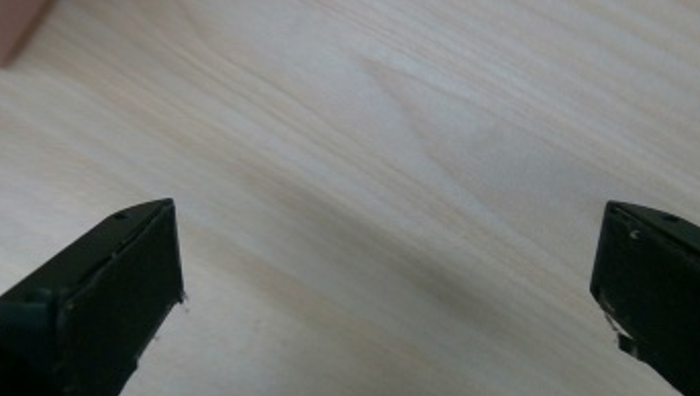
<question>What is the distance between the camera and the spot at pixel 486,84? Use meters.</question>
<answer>0.140 m</answer>
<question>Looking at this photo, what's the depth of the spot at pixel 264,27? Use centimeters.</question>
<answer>13.9 cm</answer>
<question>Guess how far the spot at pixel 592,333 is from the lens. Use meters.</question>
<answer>0.136 m</answer>
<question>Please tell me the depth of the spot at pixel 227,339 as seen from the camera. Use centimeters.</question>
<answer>13.2 cm</answer>
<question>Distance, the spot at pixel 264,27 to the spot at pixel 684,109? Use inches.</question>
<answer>5.4 in</answer>
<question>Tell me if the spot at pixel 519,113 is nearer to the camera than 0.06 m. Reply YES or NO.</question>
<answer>NO</answer>
